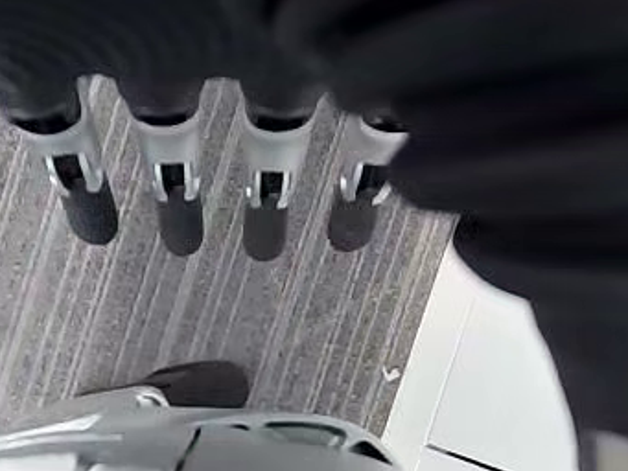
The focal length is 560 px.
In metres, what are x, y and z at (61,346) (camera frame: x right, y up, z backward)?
(-0.227, -0.100, -0.477)

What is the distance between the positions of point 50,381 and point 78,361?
0.03 metres

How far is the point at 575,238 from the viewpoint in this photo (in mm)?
70

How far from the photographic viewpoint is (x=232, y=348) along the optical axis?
522mm

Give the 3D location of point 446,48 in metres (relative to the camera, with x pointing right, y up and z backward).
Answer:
(0.014, 0.019, -0.064)

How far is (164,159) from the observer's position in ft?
0.50

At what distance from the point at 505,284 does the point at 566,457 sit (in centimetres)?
35.3

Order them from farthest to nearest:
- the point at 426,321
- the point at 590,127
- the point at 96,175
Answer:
1. the point at 426,321
2. the point at 96,175
3. the point at 590,127

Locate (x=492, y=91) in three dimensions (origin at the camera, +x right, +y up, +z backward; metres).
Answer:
(0.019, 0.015, -0.064)

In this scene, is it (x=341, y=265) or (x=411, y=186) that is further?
(x=341, y=265)

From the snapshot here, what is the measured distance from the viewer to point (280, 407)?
1.748 feet

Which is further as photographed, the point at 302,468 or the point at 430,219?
the point at 430,219

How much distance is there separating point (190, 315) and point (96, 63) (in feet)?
1.46

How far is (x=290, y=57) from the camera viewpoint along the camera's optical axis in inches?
3.13

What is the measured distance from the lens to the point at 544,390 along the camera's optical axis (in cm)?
41.6

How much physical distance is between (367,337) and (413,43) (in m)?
0.51

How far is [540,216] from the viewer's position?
6.9 cm

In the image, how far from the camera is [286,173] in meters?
0.19

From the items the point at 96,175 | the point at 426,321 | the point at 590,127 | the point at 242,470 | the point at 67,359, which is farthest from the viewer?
the point at 426,321

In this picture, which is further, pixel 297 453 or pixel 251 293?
pixel 251 293

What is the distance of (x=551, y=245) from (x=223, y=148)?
489mm

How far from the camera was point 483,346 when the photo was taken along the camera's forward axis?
0.51m
